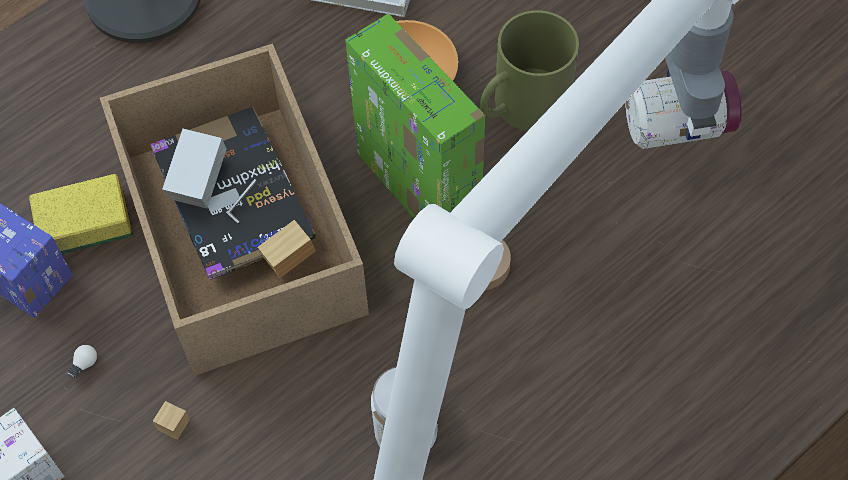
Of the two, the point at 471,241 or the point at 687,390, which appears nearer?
the point at 471,241

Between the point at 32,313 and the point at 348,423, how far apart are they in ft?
1.22

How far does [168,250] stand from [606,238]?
1.622ft

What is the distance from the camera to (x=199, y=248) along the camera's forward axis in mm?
1486

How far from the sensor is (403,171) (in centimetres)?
150.8

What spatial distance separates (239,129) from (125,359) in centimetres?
28.6

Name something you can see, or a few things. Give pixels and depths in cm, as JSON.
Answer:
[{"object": "box", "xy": [412, 120], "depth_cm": 139.0}, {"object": "bulb", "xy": [82, 360], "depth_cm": 147.3}]

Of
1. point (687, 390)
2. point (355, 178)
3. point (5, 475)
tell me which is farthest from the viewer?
point (355, 178)

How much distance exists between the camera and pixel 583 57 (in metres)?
1.68

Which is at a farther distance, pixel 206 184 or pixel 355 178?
pixel 355 178

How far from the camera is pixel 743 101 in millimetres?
1644

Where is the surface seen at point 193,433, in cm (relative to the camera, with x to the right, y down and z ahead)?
(-24.3, 20.4, 145.3)

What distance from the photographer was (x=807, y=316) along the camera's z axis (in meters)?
1.51

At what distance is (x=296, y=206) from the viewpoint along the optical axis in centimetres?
151.4

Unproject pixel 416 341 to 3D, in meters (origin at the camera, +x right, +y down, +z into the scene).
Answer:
(-0.005, 0.074, 1.012)

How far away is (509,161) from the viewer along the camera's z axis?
39.65 inches

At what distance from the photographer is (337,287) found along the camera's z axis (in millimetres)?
1435

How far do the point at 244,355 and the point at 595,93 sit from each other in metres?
0.59
